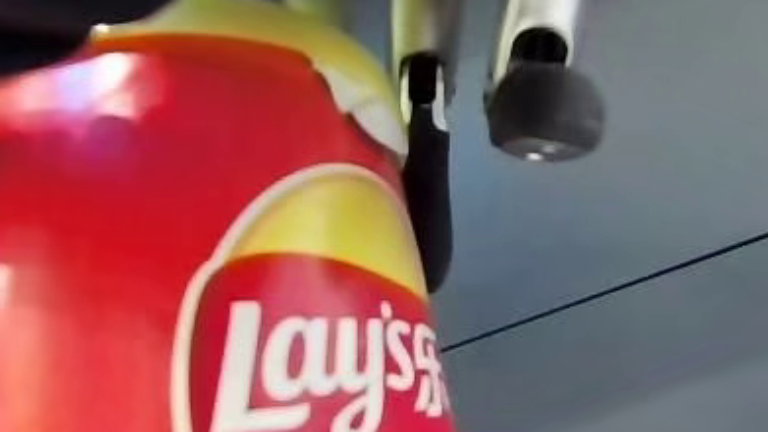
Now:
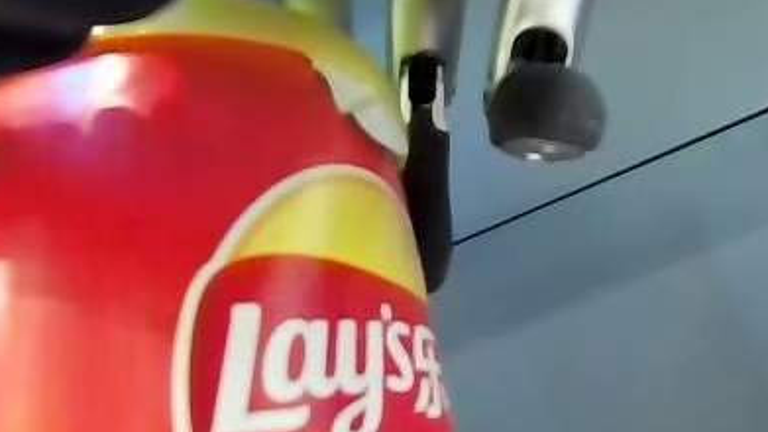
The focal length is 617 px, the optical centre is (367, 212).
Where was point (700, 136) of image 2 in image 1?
[753, 237]
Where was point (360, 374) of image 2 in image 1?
on the gripper
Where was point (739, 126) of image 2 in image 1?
out of view
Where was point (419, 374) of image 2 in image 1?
on the gripper
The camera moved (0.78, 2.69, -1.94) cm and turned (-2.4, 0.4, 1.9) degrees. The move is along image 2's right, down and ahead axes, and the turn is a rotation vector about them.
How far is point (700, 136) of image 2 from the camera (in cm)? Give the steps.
In image 1: (753, 237)
Lens distortion: small
Without the rotation = (753, 237) rotated by (2.4, -0.4, -1.9) degrees = (747, 198)
Shift in y = 198 − 136 = 62 px
Pixels from centre = 198 − 212 = -14 px
Depth = (focal length × move down − pixels from centre × move ahead) / shift = (617 × 2.69 − (-14) × (-1.94)) / 62 = (1659.73 − 27.16) / 62 = 1632.57 / 62 = 26.3 cm
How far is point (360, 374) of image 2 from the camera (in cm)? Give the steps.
In image 1: it moves with the camera, so can't triangulate
Depth ≈ 7.6 cm
